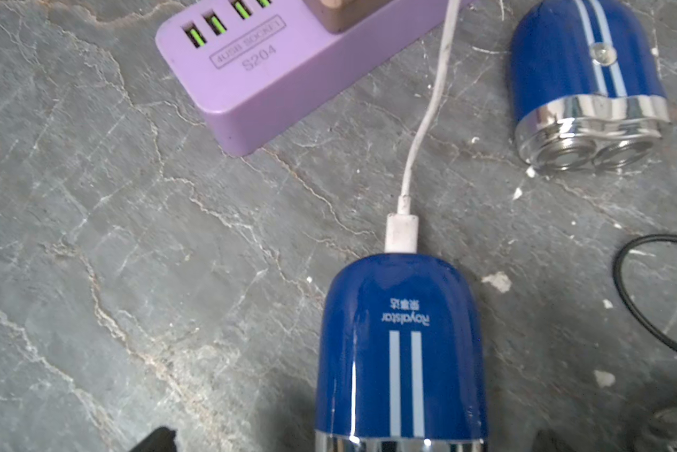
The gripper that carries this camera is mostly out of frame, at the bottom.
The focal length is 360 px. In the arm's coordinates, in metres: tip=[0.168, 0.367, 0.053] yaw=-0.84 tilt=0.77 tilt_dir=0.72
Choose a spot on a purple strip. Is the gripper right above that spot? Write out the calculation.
Purple strip: at (266, 78)
Where the gripper would land: (361, 442)
Error right in the image ≈ -0.037 m
Error up in the image ≈ 0.116 m
Image right, in the arm's axes = (cos(yaw), sin(yaw)) = (cos(-0.84), sin(-0.84)) = (0.667, -0.745)
Image up, in the arm's axes = (-sin(yaw), cos(yaw)) = (0.745, 0.667)
Move = error right * image right + error up * image up = -0.037 * (0.667, -0.745) + 0.116 * (0.745, 0.667) = (0.062, 0.105) m
Target = tip + move = (0.168, 0.367) + (0.062, 0.105) = (0.230, 0.472) m
Distance to move = sqrt(0.062^2 + 0.105^2) = 0.122 m
Lined up (within 0.02 m)? 0.122 >= 0.02, so no
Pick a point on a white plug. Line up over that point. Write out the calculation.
White plug: at (400, 232)
Where the gripper would land: (361, 442)
Error right in the image ≈ 0.014 m
Error up in the image ≈ 0.064 m
Image right, in the arm's axes = (cos(yaw), sin(yaw)) = (cos(-0.84), sin(-0.84)) = (0.667, -0.745)
Image up, in the arm's axes = (-sin(yaw), cos(yaw)) = (0.745, 0.667)
Move = error right * image right + error up * image up = 0.014 * (0.667, -0.745) + 0.064 * (0.745, 0.667) = (0.057, 0.032) m
Target = tip + move = (0.168, 0.367) + (0.057, 0.032) = (0.225, 0.399) m
Distance to move = sqrt(0.057^2 + 0.032^2) = 0.065 m
Lined up to begin with (within 0.02 m)? 0.065 >= 0.02, so no
